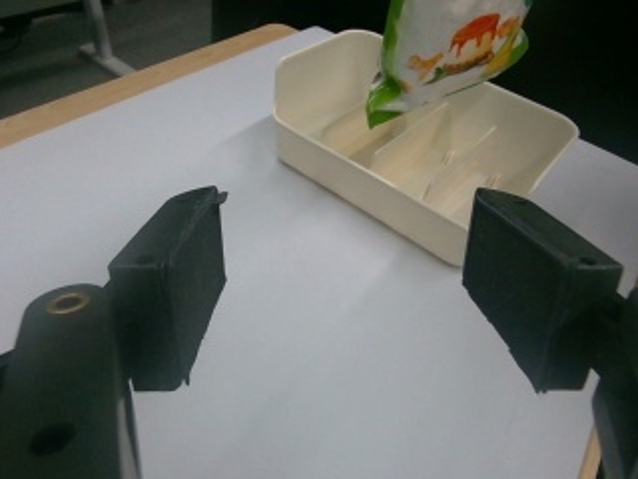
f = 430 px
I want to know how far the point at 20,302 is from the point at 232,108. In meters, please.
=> 0.286 m.
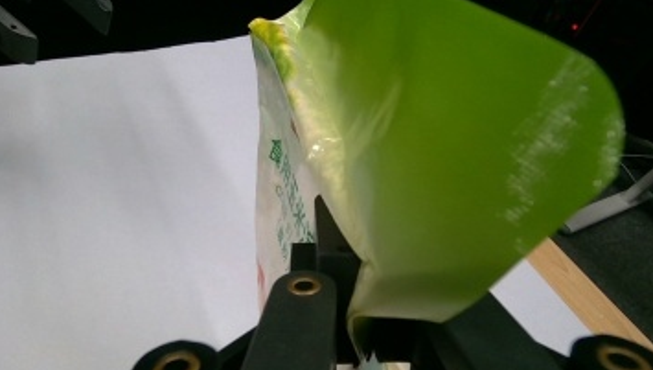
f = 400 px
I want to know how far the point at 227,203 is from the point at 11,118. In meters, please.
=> 0.267 m.
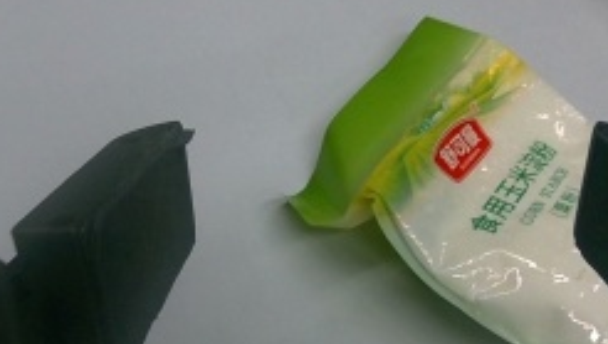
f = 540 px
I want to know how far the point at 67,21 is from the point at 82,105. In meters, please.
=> 0.053 m.
